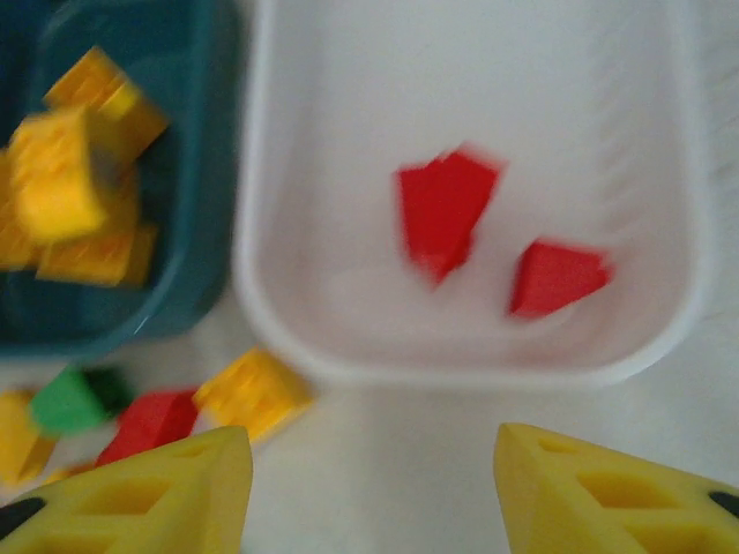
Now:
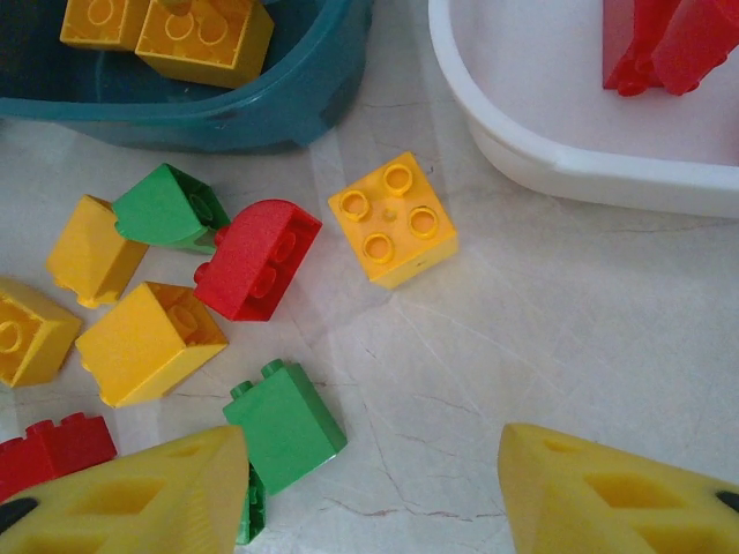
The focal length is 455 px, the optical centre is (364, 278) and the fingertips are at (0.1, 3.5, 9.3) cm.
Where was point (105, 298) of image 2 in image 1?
[28, 474]
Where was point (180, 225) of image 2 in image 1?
[84, 418]
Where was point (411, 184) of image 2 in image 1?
[253, 377]
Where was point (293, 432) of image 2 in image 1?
out of view
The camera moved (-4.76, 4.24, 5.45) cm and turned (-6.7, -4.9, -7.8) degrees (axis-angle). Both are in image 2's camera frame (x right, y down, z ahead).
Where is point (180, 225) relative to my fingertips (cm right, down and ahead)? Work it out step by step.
In image 1: (84, 418)
Lens distortion: small
Corrected for the turn = (84, 418) rotated by (6.7, 4.9, 7.8) degrees = (129, 323)
Shift in y = 323 - 225 = 98 px
Pixels from centre = 323 - 278 = 45 px
Depth = (focal length * move down - pixels from centre * move ahead) / shift = (455 * 4.24 - 45 * 5.45) / 98 = (1929.2 - 245.25) / 98 = 1683.95 / 98 = 17.2 cm
Right of the camera = (x - centre x) * depth / focal length = (180 - 364) * 17.2 / 455 = -7.0 cm
Down from the camera = (y - centre y) * depth / focal length = (225 - 278) * 17.2 / 455 = -2.0 cm
Offset = (right, down, depth) - fingertips = (-7.0, -2.0, 17.2) - (0.1, 3.5, 9.3) = (-7.1, -5.5, 7.9) cm
Is that point where the fingertips would close? no
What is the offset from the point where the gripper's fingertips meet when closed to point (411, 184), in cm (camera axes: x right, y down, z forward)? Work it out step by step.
In image 1: (253, 377)
Lens distortion: small
Corrected for the turn = (253, 377) rotated by (6.7, 4.9, 7.8) degrees = (287, 309)
Shift in y = 309 - 184 = 125 px
Pixels from centre = 309 - 278 = 31 px
Depth = (focal length * move down - pixels from centre * move ahead) / shift = (455 * 4.24 - 31 * 5.45) / 125 = (1929.2 - 168.95) / 125 = 1760.25 / 125 = 14.1 cm
Right of the camera = (x - centre x) * depth / focal length = (411 - 364) * 14.1 / 455 = 1.5 cm
Down from the camera = (y - centre y) * depth / focal length = (184 - 278) * 14.1 / 455 = -2.9 cm
Offset = (right, down, depth) - fingertips = (1.5, -2.9, 14.1) - (0.1, 3.5, 9.3) = (1.4, -6.4, 4.8) cm
Is that point where the fingertips would close? no
